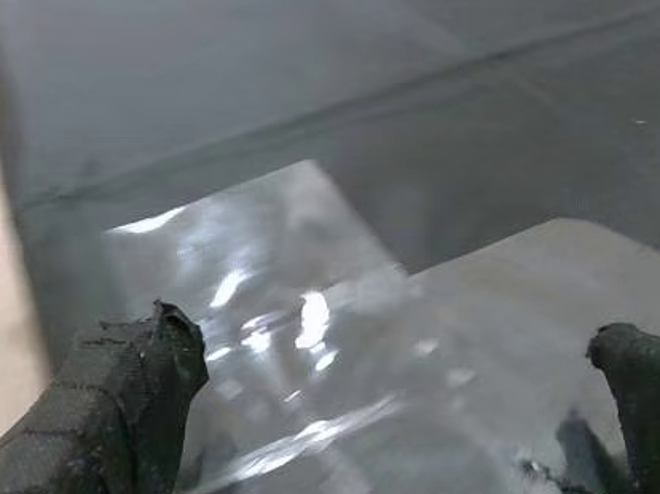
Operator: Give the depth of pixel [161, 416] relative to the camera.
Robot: 8.8 cm.
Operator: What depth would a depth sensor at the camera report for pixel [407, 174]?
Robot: 17.5 cm.
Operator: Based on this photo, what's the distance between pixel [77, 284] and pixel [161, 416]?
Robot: 7.6 cm.
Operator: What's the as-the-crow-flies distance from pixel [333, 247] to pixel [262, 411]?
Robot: 4.8 cm.
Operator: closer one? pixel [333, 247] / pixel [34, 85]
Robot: Pixel [333, 247].
